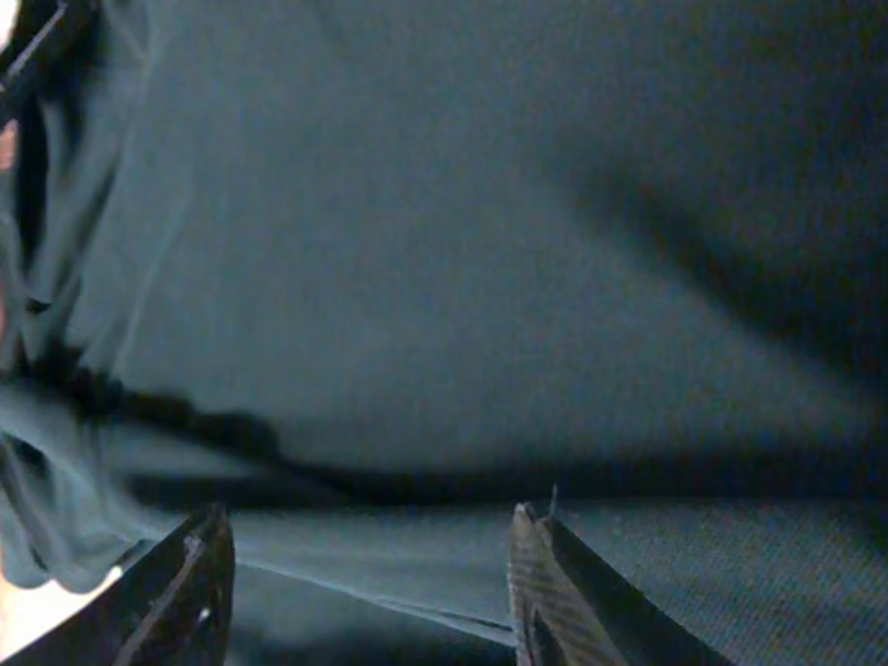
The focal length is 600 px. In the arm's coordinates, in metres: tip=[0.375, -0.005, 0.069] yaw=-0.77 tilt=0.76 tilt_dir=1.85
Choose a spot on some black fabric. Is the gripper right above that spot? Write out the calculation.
Black fabric: at (463, 252)
Spot straight below the gripper: (569, 445)
Offset right in the picture ≈ -0.033 m
Offset up in the picture ≈ 0.051 m
Picture right, in the arm's axes = (cos(yaw), sin(yaw)) = (cos(-0.77), sin(-0.77)) = (0.718, -0.696)
Picture up, in the arm's axes = (-sin(yaw), cos(yaw)) = (0.696, 0.718)
Move = offset right × picture right + offset up × picture up = -0.033 × (0.718, -0.696) + 0.051 × (0.696, 0.718) = (0.012, 0.060) m
Goal = tip + move = (0.375, -0.005) + (0.012, 0.060) = (0.387, 0.055) m
Distance to move = √(0.012² + 0.060²) = 0.061 m
Lined up (within 0.02 m)? 0.061 ≥ 0.02, so no
